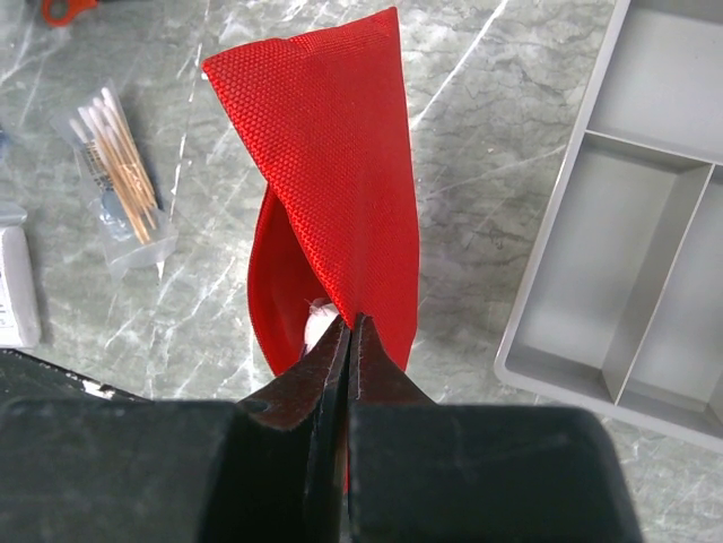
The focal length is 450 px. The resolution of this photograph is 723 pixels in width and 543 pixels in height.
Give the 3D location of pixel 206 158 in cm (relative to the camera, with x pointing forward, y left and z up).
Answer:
(31.7, 11.7, 7.9)

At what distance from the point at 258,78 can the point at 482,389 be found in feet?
0.840

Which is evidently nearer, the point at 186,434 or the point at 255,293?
the point at 186,434

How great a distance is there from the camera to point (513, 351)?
0.952 ft

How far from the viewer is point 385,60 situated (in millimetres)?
158

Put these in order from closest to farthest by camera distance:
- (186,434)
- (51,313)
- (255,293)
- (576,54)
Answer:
(186,434) → (255,293) → (576,54) → (51,313)

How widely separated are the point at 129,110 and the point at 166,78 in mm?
38

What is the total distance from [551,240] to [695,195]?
0.077 metres

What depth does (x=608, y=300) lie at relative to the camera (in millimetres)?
276

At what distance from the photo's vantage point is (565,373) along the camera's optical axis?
28.0 cm

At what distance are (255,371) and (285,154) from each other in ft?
0.843

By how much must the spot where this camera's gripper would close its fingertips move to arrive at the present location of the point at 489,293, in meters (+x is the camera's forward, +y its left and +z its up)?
(0.142, -0.084, 0.003)

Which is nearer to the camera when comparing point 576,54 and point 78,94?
point 576,54

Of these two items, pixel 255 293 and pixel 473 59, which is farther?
pixel 473 59

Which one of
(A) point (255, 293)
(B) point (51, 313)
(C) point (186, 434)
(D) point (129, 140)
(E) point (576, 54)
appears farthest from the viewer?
(B) point (51, 313)

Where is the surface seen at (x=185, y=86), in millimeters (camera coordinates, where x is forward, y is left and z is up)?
(312, 130, 129)

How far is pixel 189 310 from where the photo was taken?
0.338 meters

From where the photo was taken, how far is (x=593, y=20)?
0.257 meters

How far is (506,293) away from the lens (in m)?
0.289

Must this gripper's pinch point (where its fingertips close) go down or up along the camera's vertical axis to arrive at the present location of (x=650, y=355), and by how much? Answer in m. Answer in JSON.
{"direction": "down", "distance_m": 0.036}

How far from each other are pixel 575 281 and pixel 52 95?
1.315ft

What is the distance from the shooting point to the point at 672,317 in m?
0.271

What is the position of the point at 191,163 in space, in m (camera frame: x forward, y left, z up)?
(0.320, 0.129, 0.076)

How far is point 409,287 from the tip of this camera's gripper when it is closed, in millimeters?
44

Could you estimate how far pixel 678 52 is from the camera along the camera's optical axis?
0.817 ft

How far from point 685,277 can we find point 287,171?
0.264 metres

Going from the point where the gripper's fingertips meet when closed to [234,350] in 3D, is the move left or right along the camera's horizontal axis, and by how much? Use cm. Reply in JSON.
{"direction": "left", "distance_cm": 9.7}
